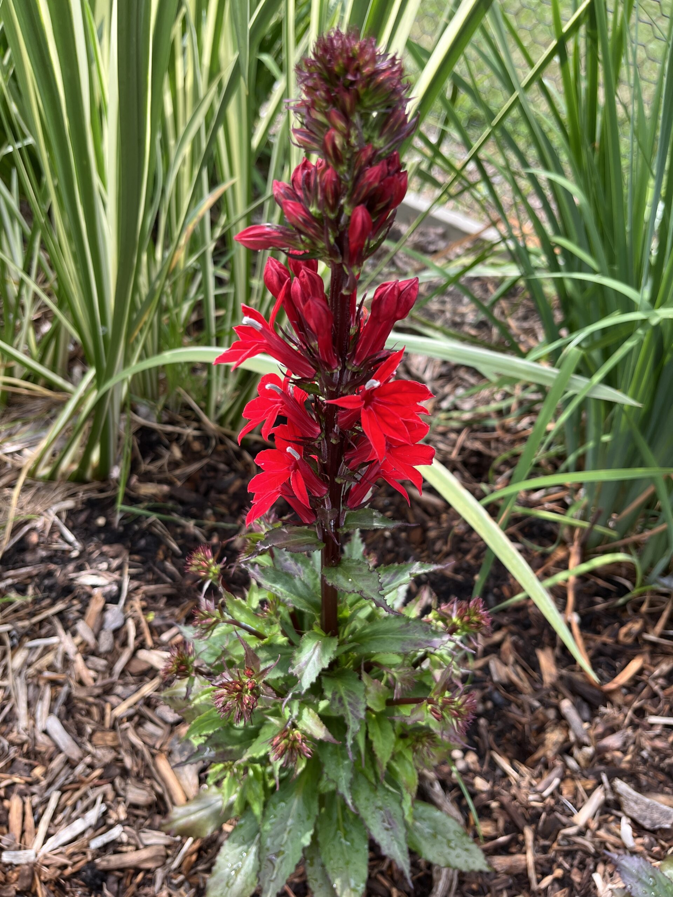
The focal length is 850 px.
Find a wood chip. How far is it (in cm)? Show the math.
Position in the image: (134, 859)
Edges: (96, 865), (165, 854)
Apparent span = sqrt((165 - 96)^2 + (865 - 854)^2) = 70 px
Physical span: about 3.6 cm
Depth = focal length * physical span / apparent span = 850 * 3.6 / 70 = 43.7 cm
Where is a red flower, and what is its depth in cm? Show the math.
Position in the image: (385, 405)
Edges: (362, 430), (408, 380)
Apparent span = sqrt((408 - 362)^2 + (430 - 380)^2) = 68 px
Physical span: about 2.3 cm
Depth = focal length * physical span / apparent span = 850 * 2.3 / 68 = 28.7 cm
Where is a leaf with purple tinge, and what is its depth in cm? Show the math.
Position in the image: (382, 818)
Edges: (356, 769), (410, 882)
Apparent span = sqrt((410 - 356)^2 + (882 - 769)^2) = 125 px
Physical span: about 5.6 cm
Depth = focal length * physical span / apparent span = 850 * 5.6 / 125 = 38.1 cm
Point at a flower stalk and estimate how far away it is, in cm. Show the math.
Position in the image: (337, 323)
Edges: (323, 628), (345, 36)
Apparent span = sqrt((345 - 323)^2 + (628 - 36)^2) = 592 px
Physical span: about 20.4 cm
Depth = focal length * physical span / apparent span = 850 * 20.4 / 592 = 29.3 cm
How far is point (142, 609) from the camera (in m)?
0.535
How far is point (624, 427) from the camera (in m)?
0.517
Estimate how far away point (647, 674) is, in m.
0.531
